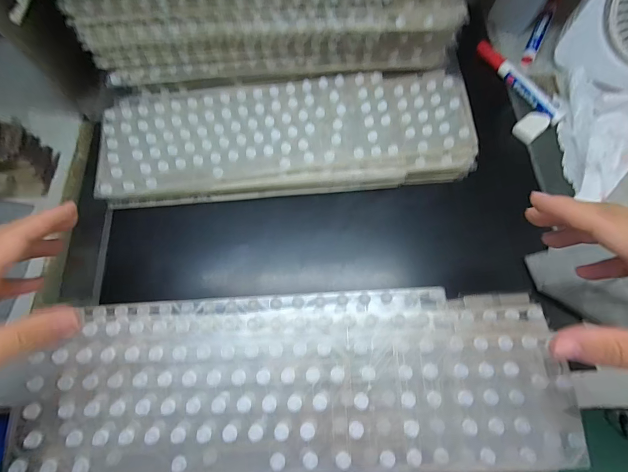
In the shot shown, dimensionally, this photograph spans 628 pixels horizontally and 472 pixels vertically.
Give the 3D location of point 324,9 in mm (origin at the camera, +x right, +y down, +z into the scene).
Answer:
(11, -235, 345)

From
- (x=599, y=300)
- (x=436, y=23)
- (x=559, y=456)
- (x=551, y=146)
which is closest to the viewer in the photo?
(x=559, y=456)

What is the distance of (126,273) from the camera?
0.353m

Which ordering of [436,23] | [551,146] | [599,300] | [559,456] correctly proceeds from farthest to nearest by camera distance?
[551,146], [436,23], [599,300], [559,456]

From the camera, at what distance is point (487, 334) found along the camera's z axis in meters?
0.263

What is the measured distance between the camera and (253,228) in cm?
36.8

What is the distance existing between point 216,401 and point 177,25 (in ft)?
1.211

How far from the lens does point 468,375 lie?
25.2 centimetres

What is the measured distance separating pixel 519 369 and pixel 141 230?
1.257ft

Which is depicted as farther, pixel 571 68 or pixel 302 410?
pixel 571 68

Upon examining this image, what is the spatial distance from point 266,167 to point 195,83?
18.1 centimetres

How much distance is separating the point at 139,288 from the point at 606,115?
1.853ft

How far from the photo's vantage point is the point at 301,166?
353mm

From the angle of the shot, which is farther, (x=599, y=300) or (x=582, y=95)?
(x=582, y=95)

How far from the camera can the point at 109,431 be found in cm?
24.8

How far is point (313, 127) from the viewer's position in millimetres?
366

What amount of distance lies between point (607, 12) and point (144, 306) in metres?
0.563

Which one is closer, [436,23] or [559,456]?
[559,456]

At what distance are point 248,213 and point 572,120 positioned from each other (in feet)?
1.305

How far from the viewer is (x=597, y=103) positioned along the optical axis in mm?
386

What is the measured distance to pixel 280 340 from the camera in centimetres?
26.4

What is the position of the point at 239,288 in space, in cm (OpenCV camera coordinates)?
(-7.8, 5.4, 34.4)

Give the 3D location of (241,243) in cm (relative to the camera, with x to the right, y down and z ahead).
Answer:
(-7.9, 0.8, 36.2)
